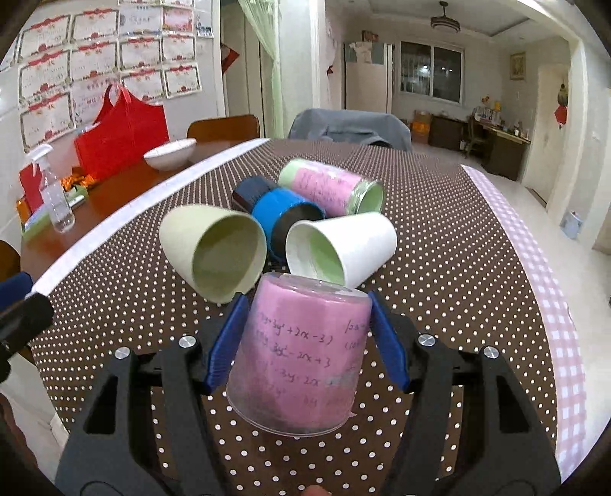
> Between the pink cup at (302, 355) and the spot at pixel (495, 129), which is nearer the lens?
The pink cup at (302, 355), I think.
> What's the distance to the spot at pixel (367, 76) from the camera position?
It's roughly 2.895 m from the lens.
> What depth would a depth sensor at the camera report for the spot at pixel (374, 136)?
Looks like 0.828 m.
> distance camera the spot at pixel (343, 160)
0.520 m, roughly.
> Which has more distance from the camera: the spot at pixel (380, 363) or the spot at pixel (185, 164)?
That's the spot at pixel (185, 164).
